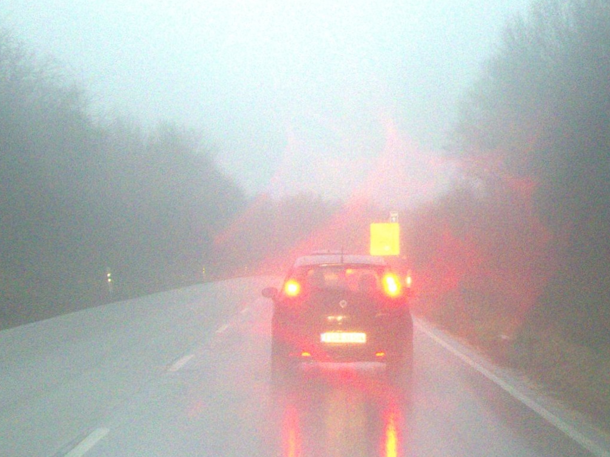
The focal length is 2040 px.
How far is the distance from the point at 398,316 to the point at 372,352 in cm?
50

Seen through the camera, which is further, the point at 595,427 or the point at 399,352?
the point at 399,352

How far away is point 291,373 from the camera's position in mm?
22562

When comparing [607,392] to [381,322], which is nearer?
[607,392]

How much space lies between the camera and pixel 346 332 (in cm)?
2284

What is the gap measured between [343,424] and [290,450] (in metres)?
0.71

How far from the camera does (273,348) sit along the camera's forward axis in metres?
23.1

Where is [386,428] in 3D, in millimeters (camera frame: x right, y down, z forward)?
(915, 2227, 22915)

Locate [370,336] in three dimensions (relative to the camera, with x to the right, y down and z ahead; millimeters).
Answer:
(734, 1200, 22863)

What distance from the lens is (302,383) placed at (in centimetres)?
2298

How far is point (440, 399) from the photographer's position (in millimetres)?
22782

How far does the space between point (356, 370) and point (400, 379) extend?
1.63 ft

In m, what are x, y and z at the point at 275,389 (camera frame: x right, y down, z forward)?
(-0.34, 1.80, 22.91)

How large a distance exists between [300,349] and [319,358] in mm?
236

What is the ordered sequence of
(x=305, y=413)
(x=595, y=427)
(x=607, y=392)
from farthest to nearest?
(x=305, y=413), (x=607, y=392), (x=595, y=427)

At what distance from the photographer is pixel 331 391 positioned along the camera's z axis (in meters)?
22.8

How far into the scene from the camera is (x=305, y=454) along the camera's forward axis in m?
22.9

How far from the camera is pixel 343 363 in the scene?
22.8m

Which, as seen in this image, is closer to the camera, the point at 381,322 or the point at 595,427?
the point at 595,427

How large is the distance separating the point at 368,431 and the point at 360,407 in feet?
0.91

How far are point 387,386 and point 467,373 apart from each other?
0.93m

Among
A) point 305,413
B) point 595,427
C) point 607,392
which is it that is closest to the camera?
point 595,427

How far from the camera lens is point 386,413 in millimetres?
22826
